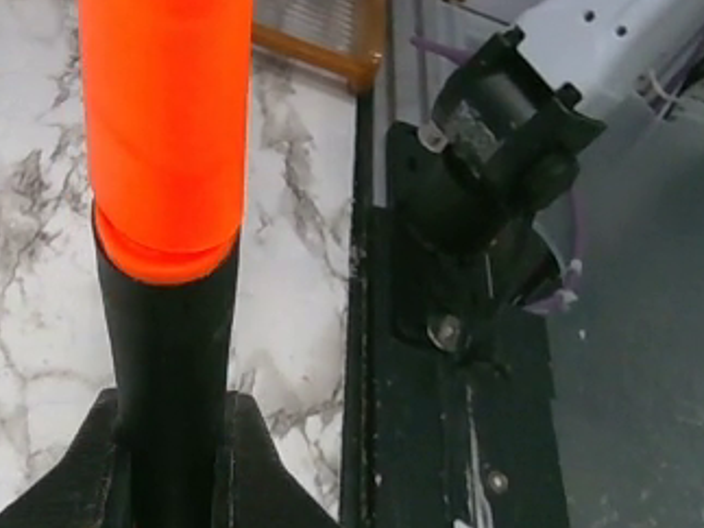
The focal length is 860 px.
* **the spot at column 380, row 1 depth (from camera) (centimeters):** 70.2
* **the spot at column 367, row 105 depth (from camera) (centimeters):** 67.2
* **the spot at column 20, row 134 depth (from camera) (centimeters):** 50.2
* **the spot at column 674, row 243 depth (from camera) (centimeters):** 73.3
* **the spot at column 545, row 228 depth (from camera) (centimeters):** 67.0
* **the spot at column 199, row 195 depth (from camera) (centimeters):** 8.6
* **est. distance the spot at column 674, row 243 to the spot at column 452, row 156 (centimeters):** 27.3
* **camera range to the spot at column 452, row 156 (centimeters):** 55.1
